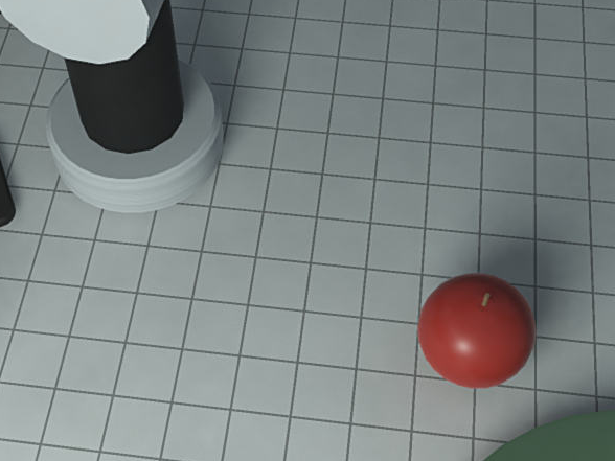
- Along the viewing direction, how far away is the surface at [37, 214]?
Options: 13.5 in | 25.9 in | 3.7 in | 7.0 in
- 25.9 in
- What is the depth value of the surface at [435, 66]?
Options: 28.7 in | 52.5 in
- 28.7 in
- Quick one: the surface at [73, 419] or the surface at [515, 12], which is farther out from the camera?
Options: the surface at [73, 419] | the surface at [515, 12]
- the surface at [515, 12]
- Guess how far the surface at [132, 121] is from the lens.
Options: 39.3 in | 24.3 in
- 24.3 in
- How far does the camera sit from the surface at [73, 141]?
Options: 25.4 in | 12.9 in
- 25.4 in
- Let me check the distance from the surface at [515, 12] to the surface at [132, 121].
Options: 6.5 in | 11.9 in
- 11.9 in
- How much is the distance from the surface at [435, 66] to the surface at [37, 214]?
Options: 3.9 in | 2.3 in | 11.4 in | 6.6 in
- 11.4 in
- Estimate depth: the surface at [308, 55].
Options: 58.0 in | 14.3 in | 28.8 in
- 28.8 in
